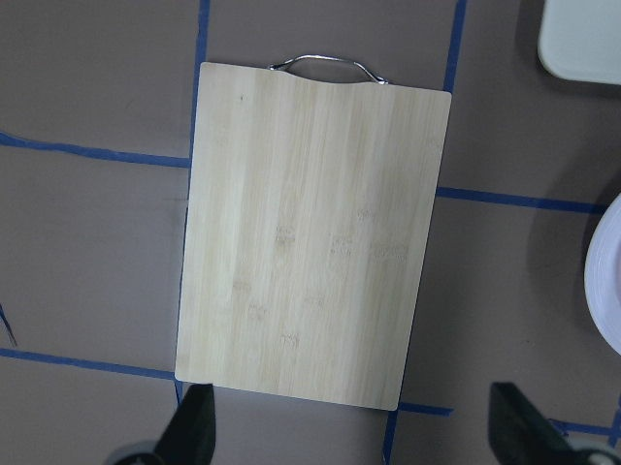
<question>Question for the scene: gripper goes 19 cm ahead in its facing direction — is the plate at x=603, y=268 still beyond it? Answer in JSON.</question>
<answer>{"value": true}</answer>
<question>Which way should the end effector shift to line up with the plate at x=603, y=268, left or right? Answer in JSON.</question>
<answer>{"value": "right"}</answer>
